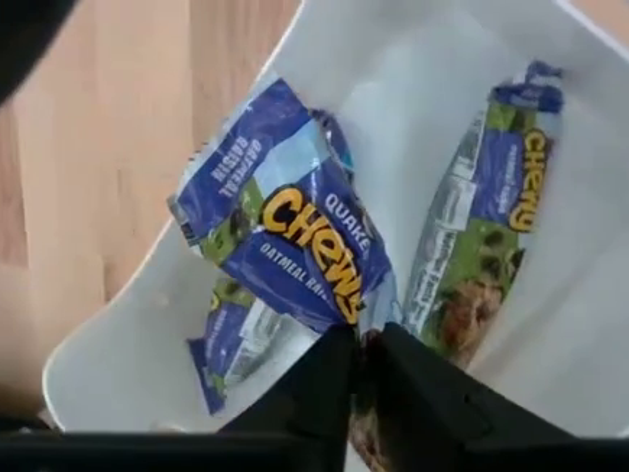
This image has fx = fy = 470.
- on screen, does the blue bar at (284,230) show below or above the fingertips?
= above
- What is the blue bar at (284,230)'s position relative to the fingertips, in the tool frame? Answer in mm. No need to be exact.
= 19 left, 25 up, 9 forward
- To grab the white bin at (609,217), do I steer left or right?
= right
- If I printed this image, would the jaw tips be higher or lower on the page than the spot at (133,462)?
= higher
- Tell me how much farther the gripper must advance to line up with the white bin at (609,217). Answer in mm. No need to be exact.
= 80
